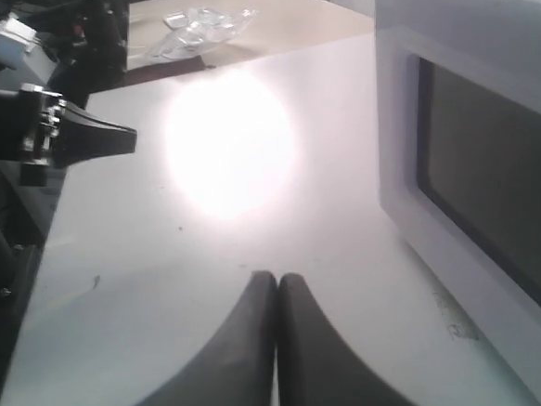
Along the optical axis, the point at (x=173, y=41) is offset behind the point at (x=70, y=367) by 20.4 inches.
Measured point to point, the point at (x=173, y=41) and the point at (x=503, y=160) are 29.1 inches apart.
The point at (x=256, y=176) lies at roughly 20.2 inches from the camera.
Subtracting the depth of the point at (x=499, y=61) from that of the point at (x=123, y=189) gives 13.1 inches.
The estimated depth of the point at (x=173, y=206) from the camera is 19.4 inches.
